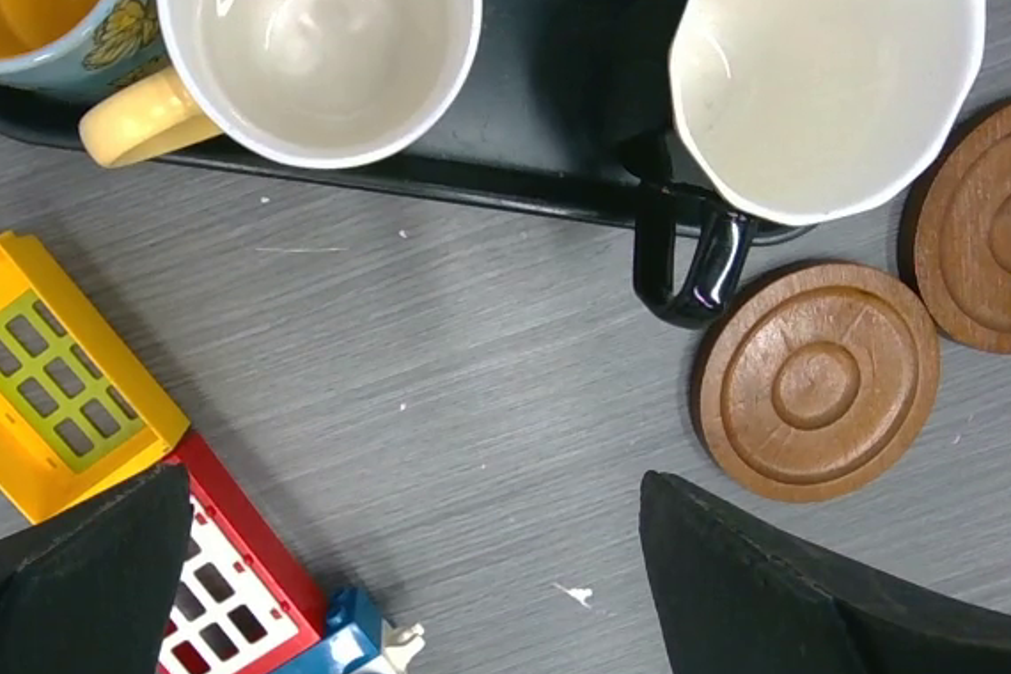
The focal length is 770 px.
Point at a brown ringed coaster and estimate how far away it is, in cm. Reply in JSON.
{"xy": [820, 368], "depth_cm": 33.5}
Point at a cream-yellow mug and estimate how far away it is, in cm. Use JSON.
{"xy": [323, 47], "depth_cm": 27.7}
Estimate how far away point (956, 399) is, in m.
0.353
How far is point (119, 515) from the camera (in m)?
0.117
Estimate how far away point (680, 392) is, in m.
0.341
